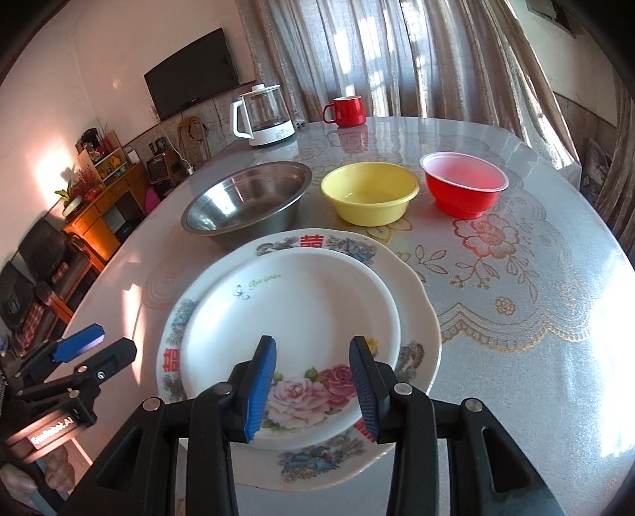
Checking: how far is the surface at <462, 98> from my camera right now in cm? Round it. 103
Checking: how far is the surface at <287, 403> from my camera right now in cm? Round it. 14
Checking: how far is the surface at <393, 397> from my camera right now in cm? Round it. 7
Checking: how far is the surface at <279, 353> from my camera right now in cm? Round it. 17
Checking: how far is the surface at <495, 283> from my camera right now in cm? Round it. 18
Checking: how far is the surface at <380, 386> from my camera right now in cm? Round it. 8
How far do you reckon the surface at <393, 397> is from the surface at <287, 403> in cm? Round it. 9
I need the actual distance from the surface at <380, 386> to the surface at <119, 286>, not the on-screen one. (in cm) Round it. 41
